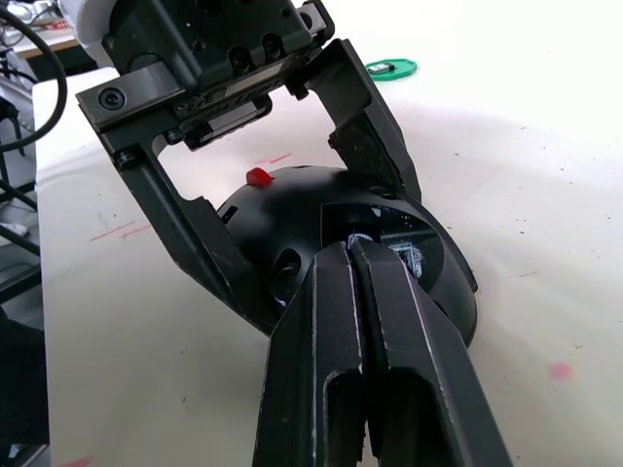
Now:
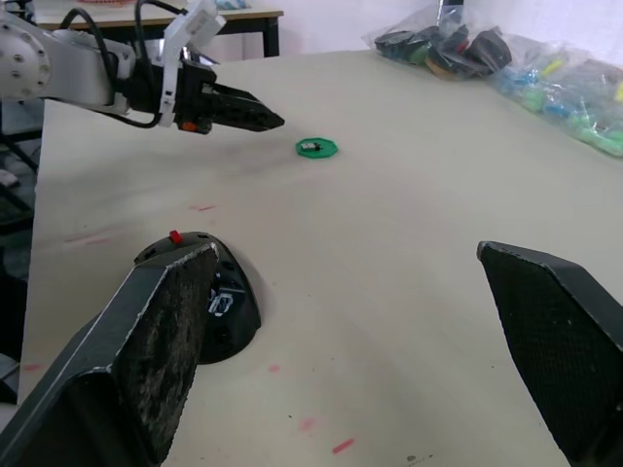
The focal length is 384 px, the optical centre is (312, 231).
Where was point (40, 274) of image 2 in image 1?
[49, 304]
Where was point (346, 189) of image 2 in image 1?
[461, 97]
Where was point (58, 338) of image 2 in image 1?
[100, 409]
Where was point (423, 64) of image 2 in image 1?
out of view
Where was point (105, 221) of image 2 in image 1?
[133, 209]
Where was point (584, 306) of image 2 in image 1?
on the gripper
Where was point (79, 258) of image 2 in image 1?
[106, 266]
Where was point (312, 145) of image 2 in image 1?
[384, 66]
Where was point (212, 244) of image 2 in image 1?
on the gripper
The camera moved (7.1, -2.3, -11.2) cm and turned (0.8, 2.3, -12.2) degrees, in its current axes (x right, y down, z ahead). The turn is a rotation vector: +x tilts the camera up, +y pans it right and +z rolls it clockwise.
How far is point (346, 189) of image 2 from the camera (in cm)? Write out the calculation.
In image 1: (461, 97)
Lens distortion: small
Corrected for the turn = (461, 97) rotated by (-0.8, -2.3, 12.2) degrees = (467, 137)
Parallax in x = 467 - 346 = 121 px
Pixels from centre = 467 - 312 = 155 px
Depth = (focal length × move right - pixels from centre × move ahead) / parallax = (384 × 7.1 - 155 × (-11.2)) / 121 = (2726.4 - (-1736)) / 121 = 4462.4 / 121 = 36.9 cm
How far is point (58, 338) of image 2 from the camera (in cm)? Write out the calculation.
In image 1: (100, 409)
Lens distortion: small
Corrected for the turn = (100, 409) rotated by (-0.8, -2.3, 12.2) degrees = (43, 368)
Parallax in y = 368 - 338 = 30 px
Pixels from centre = 368 - 231 = 137 px
Depth = (focal length × move down - pixels from centre × move ahead) / parallax = (384 × (-2.3) - 137 × (-11.2)) / 30 = (-883.2 - (-1534.4)) / 30 = 651.2 / 30 = 21.7 cm
